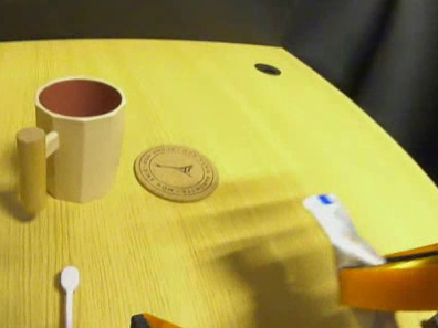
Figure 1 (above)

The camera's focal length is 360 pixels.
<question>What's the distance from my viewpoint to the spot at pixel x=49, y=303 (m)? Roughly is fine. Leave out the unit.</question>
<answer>0.21</answer>
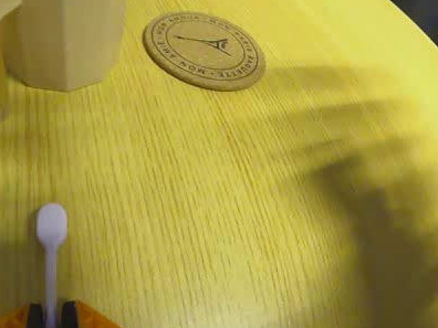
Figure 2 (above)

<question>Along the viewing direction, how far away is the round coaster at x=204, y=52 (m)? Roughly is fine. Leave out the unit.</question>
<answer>0.24</answer>
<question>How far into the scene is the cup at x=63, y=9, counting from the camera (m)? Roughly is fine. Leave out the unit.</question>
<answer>0.14</answer>
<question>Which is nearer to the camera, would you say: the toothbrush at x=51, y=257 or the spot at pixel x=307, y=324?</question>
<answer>toothbrush at x=51, y=257</answer>
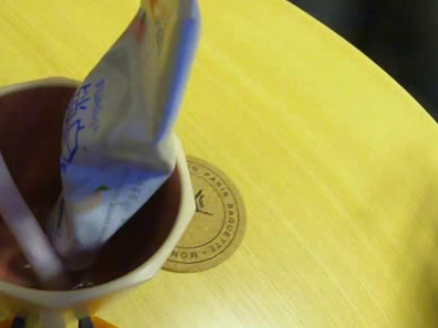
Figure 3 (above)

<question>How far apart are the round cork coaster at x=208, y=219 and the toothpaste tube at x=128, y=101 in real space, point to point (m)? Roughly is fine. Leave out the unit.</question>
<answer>0.16</answer>
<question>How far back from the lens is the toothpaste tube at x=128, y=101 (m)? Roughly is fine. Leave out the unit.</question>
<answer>0.08</answer>
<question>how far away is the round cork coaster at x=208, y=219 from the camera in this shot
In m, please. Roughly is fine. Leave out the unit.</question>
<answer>0.23</answer>
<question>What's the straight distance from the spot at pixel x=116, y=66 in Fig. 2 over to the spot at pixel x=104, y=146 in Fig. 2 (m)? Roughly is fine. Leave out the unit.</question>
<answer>0.07</answer>
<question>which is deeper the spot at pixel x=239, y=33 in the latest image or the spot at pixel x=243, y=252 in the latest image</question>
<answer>spot at pixel x=239, y=33 in the latest image</answer>
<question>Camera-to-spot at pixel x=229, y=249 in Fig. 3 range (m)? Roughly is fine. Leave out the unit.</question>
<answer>0.23</answer>
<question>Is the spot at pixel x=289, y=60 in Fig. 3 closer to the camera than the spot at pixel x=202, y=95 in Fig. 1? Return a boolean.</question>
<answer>True</answer>
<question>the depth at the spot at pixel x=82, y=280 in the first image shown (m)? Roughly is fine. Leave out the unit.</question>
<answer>0.23</answer>
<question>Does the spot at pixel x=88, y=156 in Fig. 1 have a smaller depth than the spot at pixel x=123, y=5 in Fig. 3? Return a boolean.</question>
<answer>True</answer>
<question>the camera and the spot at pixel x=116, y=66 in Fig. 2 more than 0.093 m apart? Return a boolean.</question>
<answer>True</answer>
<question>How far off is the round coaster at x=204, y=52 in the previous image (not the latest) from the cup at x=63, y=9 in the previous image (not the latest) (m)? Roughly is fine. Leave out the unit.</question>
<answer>0.12</answer>
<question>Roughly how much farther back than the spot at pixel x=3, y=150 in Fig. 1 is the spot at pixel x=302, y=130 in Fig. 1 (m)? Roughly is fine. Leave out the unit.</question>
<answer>0.20</answer>
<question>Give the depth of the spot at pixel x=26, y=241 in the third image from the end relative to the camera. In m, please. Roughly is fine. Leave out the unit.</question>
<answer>0.24</answer>
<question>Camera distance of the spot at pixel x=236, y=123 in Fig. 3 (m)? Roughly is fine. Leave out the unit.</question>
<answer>0.30</answer>
